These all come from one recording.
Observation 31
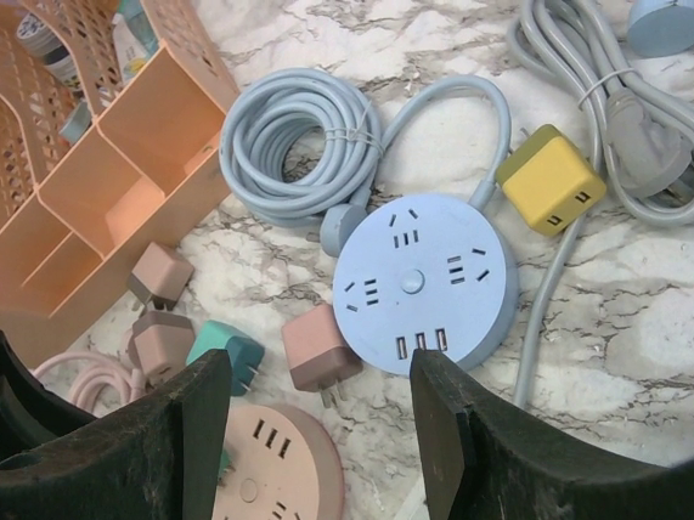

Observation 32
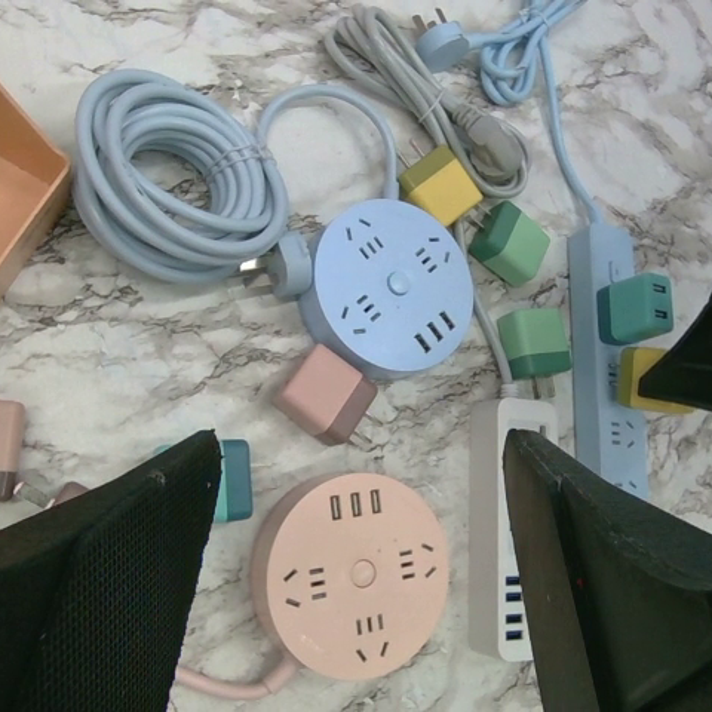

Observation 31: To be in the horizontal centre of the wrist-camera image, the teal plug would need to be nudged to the right.
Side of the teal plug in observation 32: right.
